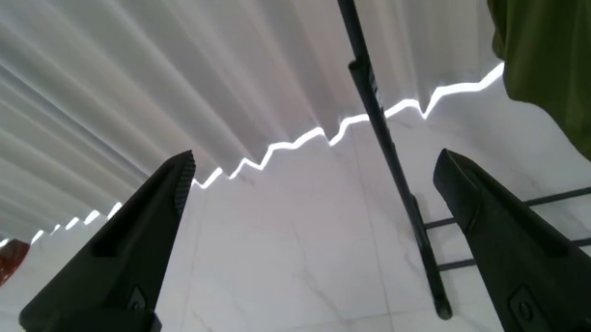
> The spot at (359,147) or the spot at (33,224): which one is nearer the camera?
the spot at (359,147)
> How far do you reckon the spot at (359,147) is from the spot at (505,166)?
533 mm
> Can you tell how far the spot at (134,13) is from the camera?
1007 mm
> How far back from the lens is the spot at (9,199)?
1706 mm
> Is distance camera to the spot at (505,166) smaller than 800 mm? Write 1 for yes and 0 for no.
0
